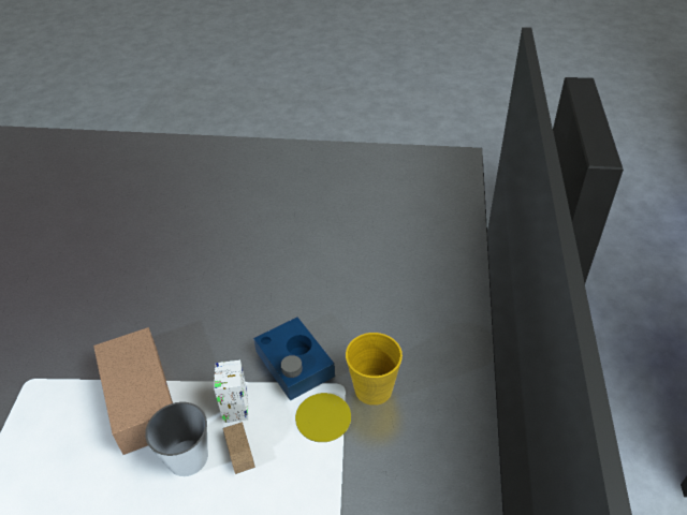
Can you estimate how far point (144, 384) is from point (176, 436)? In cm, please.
9.4 cm.
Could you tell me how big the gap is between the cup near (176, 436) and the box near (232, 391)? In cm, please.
3.1 cm.
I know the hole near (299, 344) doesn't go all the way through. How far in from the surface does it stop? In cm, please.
3.2 cm.
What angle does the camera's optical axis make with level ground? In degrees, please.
44°.
